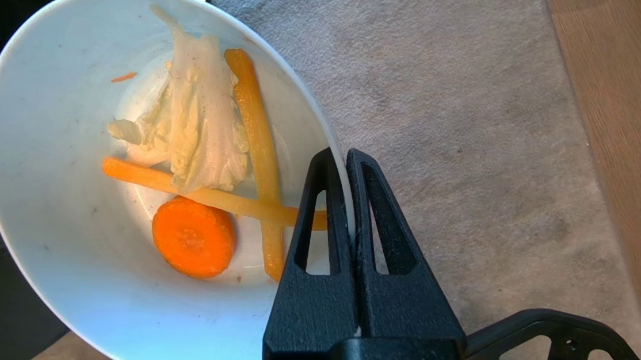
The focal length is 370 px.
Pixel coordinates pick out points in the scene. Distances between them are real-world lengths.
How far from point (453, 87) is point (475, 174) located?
0.173 meters

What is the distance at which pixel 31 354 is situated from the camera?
0.380 metres

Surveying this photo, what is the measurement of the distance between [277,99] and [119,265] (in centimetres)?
9.3

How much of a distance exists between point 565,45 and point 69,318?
0.820m

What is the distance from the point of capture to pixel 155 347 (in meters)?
0.133

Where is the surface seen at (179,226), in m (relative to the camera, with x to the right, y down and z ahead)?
(-0.056, 0.018, 0.146)

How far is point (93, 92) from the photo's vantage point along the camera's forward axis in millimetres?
139

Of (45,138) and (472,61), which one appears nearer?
(45,138)

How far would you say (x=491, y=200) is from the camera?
0.718 meters

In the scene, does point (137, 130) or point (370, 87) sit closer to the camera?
point (137, 130)

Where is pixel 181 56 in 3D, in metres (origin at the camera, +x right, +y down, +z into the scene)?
(-0.047, -0.042, 0.124)

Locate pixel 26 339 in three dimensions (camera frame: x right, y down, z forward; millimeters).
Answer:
(-303, 165, 379)

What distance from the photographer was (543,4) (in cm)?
66.7

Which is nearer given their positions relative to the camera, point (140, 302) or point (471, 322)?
point (140, 302)

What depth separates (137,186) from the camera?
0.161 metres

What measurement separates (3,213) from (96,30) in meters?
0.070

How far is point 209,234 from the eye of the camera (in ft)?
0.475

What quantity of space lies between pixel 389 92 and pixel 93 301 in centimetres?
66.3

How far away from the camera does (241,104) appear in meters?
0.132

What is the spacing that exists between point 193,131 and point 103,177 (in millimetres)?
55

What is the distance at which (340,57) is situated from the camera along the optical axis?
72.6cm
